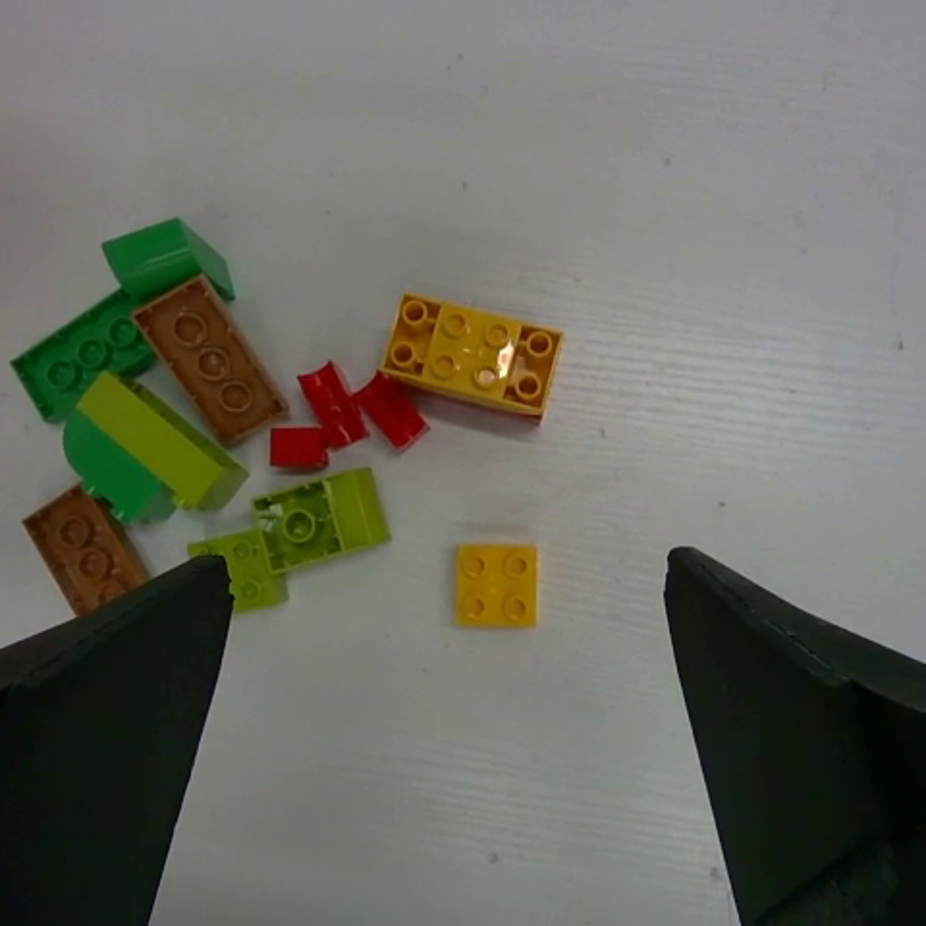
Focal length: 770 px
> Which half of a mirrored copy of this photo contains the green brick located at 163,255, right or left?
Right.
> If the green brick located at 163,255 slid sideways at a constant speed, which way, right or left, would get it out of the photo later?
Right.
